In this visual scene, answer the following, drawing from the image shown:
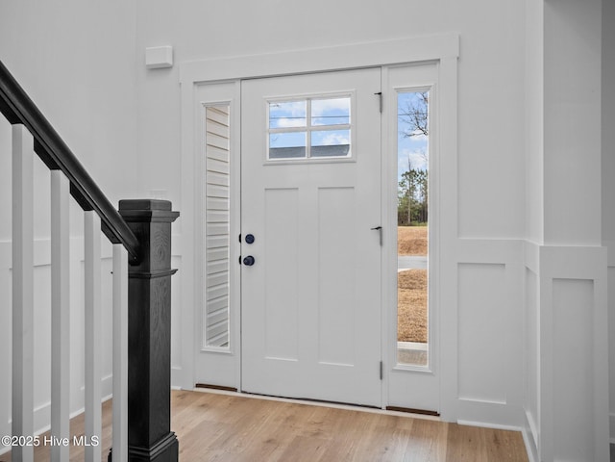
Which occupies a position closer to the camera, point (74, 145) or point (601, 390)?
point (601, 390)

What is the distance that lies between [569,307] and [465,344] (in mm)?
770

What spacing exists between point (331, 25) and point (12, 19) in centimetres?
169

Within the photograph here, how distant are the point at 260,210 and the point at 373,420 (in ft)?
4.57

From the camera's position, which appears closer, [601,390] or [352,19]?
[601,390]

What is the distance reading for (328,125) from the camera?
3002mm

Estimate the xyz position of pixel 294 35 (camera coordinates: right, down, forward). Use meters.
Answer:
(-0.08, -1.19, 3.04)

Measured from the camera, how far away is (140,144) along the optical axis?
133 inches

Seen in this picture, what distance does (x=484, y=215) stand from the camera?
8.95 ft

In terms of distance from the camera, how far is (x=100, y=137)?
3.09 meters

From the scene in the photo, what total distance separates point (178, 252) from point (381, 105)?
1.59 m

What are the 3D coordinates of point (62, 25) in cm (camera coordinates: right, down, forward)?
(-137, -115, 281)

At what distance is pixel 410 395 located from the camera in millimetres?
2857

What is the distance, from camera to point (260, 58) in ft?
10.2

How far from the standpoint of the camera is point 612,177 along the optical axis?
245 centimetres

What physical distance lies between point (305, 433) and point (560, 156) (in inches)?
70.8

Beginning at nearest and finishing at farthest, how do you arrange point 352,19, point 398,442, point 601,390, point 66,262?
point 66,262, point 601,390, point 398,442, point 352,19

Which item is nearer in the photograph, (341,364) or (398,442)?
(398,442)

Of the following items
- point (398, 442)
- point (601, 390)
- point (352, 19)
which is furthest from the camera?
point (352, 19)

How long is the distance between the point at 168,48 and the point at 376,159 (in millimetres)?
1548

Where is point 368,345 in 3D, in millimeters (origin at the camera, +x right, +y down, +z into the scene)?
(357, 666, 2928)

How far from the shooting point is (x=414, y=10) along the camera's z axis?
9.26ft

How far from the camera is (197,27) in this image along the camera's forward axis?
324cm
